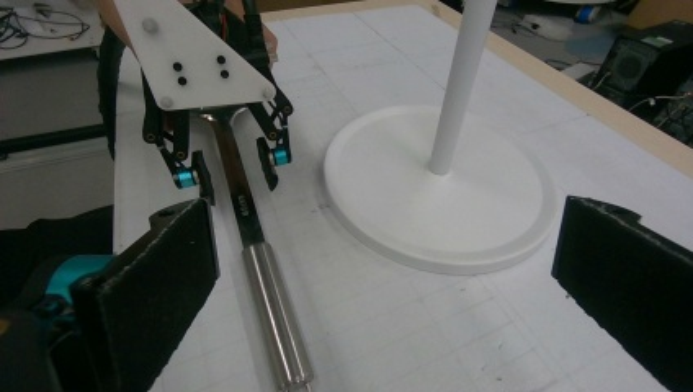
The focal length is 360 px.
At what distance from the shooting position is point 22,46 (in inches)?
67.02

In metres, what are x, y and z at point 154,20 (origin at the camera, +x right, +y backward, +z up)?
(-0.096, -0.176, 0.087)

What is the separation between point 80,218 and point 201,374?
332 millimetres

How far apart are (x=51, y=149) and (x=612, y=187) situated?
65.47 inches

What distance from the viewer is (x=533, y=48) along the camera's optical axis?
2116 millimetres

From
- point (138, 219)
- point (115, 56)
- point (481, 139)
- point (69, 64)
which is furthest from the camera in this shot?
point (69, 64)

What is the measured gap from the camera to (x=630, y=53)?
1.330m

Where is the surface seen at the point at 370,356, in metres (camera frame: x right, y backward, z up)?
(0.015, -0.217, -0.099)

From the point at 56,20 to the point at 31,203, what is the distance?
1358 mm

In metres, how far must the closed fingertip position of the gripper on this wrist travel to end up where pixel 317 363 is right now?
0.142

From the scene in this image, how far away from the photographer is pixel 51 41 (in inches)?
68.67

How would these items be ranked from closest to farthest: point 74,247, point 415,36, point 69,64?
point 74,247 < point 415,36 < point 69,64

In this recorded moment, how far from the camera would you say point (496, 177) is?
0.318m

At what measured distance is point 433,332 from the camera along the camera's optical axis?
0.229m

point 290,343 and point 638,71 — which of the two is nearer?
point 290,343

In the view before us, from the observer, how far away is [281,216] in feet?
0.962

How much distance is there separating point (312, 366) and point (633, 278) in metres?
0.184

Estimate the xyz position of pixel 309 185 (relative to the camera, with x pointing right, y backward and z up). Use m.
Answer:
(-0.033, -0.319, 0.009)

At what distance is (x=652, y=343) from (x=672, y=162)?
40.4 cm

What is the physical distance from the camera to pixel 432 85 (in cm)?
45.0

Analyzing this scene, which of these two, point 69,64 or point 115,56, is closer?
point 115,56

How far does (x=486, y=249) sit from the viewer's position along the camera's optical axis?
263 mm

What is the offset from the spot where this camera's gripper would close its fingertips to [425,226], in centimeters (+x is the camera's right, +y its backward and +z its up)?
(5.3, -16.4, -1.7)

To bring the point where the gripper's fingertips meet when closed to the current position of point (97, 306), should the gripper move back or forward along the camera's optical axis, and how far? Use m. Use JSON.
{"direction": "back", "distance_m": 0.059}

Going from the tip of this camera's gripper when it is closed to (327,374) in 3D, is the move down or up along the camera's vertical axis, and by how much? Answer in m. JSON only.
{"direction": "down", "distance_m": 0.100}

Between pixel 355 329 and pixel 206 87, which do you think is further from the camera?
pixel 355 329

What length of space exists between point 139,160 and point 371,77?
0.286 metres
